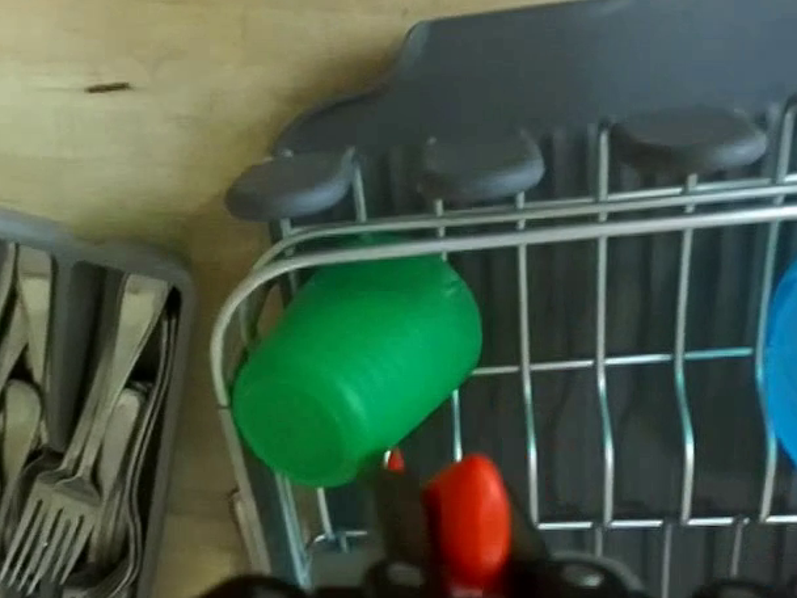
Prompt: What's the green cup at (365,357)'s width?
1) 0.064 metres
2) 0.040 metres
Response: 1) 0.064 metres

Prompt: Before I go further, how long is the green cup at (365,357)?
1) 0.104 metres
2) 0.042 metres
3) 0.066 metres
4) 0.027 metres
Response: 1) 0.104 metres

